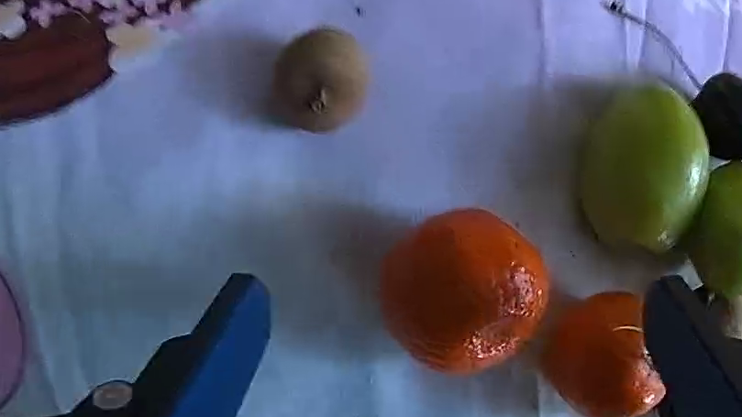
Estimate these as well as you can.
In image coordinates where x increases rightward, what sign, negative or positive, does the horizontal displacement from the large tangerine at x=465, y=290 to the brown longan at x=321, y=79 have?
Answer:
Negative.
If the camera were pointing due south, would the large tangerine at x=465, y=290 be west or east of the brown longan at x=321, y=79?
Answer:
West.
Should a centred tool travel away from or towards the left side of the frame to grab the dark cherry at x=729, y=115?
Answer:
Away from.
With the camera turning rightward, would whatever is at the centre of the current view leave the shot earlier or later than the dark cherry at x=729, y=115?
Answer:
Earlier.
If a depth image from this camera shows near things brighter, would the dark cherry at x=729, y=115 appear brighter than the large tangerine at x=465, y=290?
Answer:
No.
